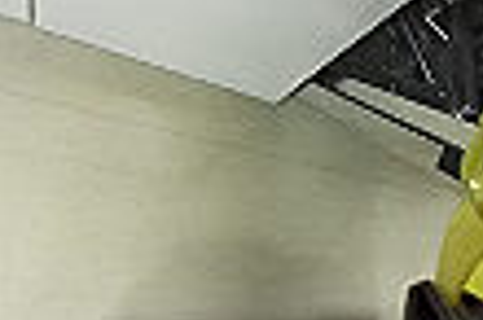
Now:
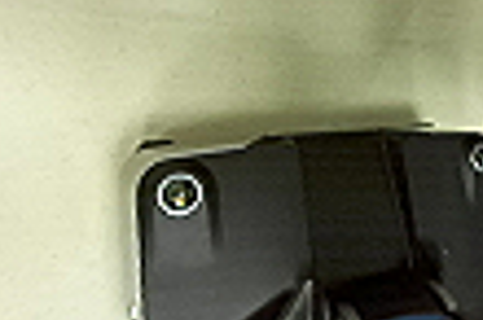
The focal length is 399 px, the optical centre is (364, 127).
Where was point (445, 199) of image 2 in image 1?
out of view
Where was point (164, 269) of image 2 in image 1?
out of view
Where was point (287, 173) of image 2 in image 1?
out of view
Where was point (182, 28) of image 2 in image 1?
[162, 241]
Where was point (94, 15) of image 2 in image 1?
[74, 227]
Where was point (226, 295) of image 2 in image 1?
out of view
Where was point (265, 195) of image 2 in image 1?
out of view
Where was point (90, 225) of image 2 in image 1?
out of view
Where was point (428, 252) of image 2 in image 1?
out of view
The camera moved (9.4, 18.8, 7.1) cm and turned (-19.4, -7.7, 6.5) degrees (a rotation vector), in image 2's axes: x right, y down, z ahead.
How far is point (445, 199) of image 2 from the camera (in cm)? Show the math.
Match in image 1: out of view, so can't triangulate
Depth ~ 72.2 cm
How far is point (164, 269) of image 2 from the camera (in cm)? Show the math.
Match in image 1: out of view, so can't triangulate
Depth ~ 50.4 cm
